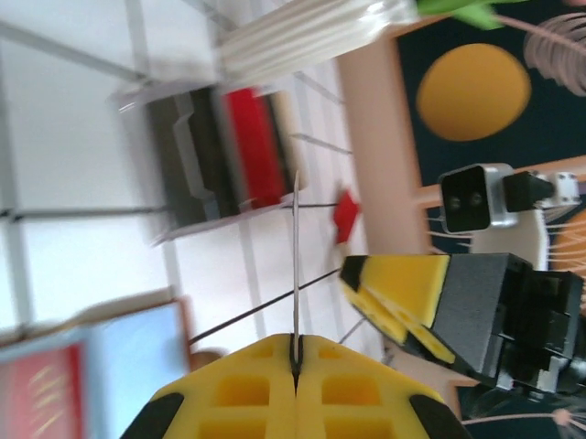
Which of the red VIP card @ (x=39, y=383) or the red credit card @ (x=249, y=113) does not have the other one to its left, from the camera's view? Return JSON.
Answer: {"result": "the red VIP card"}
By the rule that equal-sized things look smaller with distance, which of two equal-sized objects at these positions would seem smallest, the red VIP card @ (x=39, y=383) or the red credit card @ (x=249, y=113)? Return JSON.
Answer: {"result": "the red credit card"}
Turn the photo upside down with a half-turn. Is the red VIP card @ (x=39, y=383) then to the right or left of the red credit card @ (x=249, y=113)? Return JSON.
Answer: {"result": "right"}
